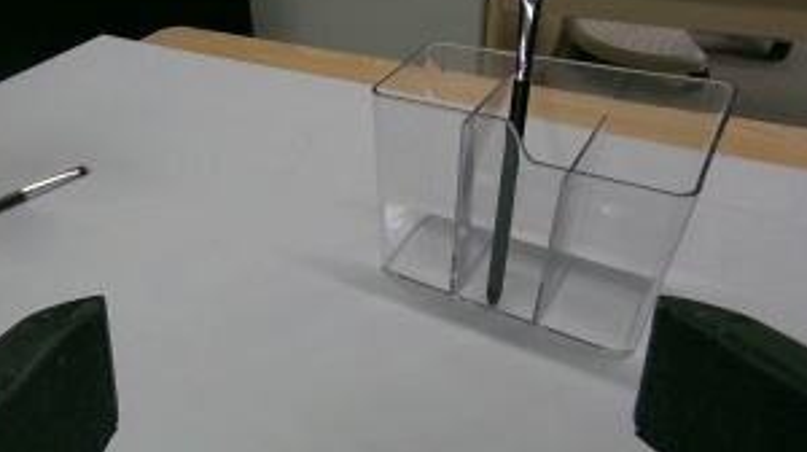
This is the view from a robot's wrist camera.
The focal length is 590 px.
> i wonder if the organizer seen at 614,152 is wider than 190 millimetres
No.
